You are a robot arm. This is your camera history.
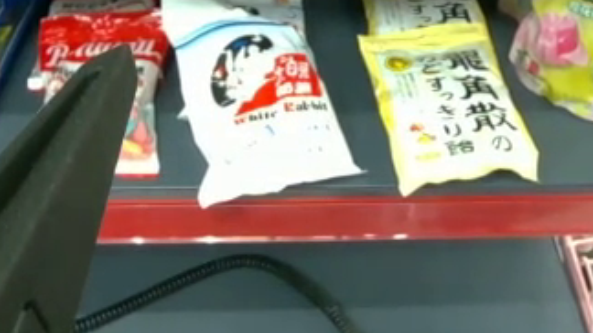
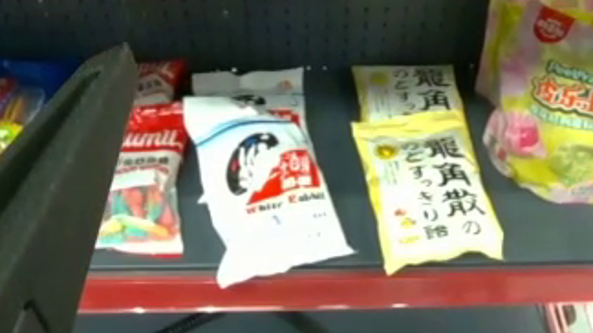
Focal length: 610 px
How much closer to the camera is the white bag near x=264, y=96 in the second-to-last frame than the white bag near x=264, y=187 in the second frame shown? 9.3 cm.
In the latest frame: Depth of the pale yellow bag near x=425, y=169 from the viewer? 62.8 cm.
